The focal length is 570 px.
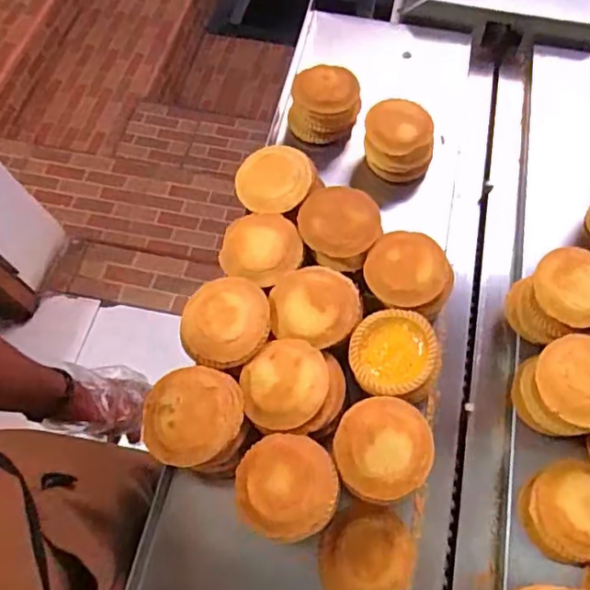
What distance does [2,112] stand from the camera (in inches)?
80.70

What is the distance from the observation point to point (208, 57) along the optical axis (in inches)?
92.02

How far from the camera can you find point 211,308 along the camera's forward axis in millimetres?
471

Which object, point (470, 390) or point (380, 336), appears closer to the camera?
point (380, 336)

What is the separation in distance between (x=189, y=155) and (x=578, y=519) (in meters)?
1.862

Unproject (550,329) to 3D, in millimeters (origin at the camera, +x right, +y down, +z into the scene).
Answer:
(222, 30, 475)

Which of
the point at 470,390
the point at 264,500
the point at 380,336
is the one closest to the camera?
the point at 264,500

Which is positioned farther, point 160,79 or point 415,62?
point 160,79

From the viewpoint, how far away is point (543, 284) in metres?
0.463

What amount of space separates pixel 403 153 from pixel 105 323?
110.5cm

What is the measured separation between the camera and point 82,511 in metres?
0.447

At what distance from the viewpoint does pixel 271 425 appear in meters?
0.440

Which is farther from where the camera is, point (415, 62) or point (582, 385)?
point (415, 62)

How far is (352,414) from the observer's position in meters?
0.437

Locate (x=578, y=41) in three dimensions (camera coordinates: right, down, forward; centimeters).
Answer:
(36.1, -32.2, 67.6)

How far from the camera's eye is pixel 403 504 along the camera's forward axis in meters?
0.493

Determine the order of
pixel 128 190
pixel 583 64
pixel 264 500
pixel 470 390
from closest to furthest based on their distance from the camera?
pixel 264 500, pixel 470 390, pixel 583 64, pixel 128 190

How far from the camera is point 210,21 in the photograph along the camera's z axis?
249.4 centimetres

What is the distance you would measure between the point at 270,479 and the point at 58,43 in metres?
2.158

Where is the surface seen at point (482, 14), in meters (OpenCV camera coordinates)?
(0.237, -0.355, 0.684)

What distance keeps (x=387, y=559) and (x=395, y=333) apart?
0.174 metres

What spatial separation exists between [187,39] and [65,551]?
2375 mm

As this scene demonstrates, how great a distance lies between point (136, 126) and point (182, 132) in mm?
157
